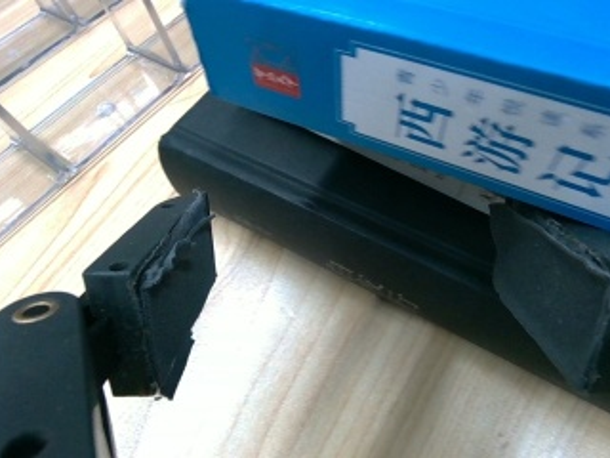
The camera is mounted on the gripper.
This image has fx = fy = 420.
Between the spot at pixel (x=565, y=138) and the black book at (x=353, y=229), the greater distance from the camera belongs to the black book at (x=353, y=229).
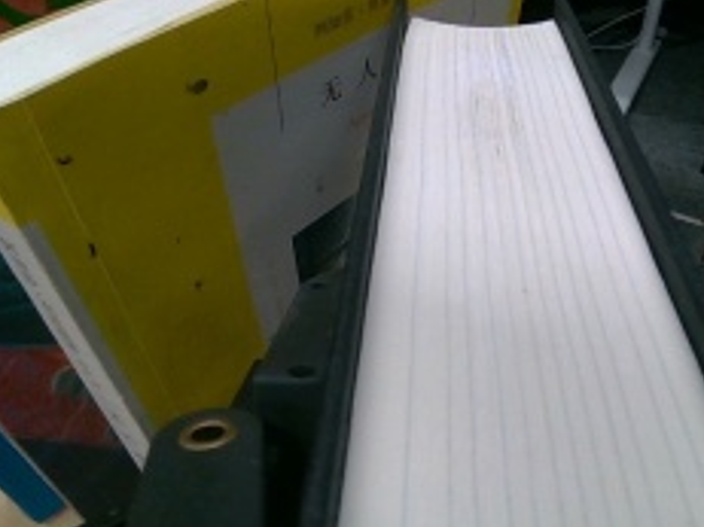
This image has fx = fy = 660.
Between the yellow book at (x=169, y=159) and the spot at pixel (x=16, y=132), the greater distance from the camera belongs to the yellow book at (x=169, y=159).
